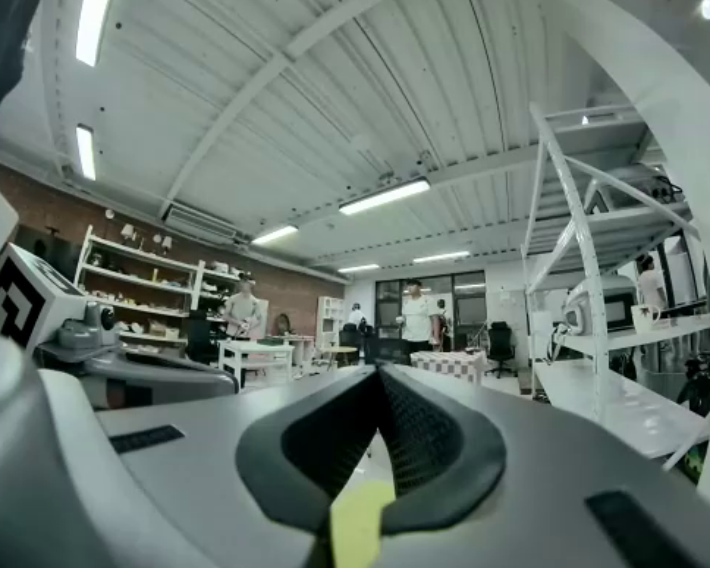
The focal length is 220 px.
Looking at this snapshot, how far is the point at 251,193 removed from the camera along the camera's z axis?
3.064 metres

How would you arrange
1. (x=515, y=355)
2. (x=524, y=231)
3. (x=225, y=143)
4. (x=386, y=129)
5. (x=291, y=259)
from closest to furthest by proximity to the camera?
(x=386, y=129), (x=225, y=143), (x=524, y=231), (x=515, y=355), (x=291, y=259)

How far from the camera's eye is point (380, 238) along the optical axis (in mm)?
4600

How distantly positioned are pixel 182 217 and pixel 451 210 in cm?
456.5

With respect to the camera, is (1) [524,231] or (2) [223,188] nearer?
(2) [223,188]

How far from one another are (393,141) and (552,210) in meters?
1.619

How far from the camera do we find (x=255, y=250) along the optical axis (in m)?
4.924

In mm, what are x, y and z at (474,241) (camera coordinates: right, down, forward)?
(2477, -846, 4125)

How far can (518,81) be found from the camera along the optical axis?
1.032 m

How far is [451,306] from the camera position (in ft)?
16.147

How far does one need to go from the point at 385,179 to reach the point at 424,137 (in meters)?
0.606

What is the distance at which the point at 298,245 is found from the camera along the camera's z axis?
5.279 metres

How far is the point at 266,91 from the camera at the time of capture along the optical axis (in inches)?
56.63

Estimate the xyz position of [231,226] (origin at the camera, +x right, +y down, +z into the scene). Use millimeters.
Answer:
(-2472, -1070, 4041)

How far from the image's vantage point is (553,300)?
150.30 inches

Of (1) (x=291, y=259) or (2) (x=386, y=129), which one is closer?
(2) (x=386, y=129)

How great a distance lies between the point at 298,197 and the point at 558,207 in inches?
125.08

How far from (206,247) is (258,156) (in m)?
2.974

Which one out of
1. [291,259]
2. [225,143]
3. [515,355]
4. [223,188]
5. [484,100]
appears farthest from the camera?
[291,259]

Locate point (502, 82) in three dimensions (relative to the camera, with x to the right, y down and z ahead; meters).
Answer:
(1.148, -1.579, 1.093)

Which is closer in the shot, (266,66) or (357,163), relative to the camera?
(266,66)

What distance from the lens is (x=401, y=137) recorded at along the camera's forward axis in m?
1.888

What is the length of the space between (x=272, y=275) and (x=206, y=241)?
5.595ft
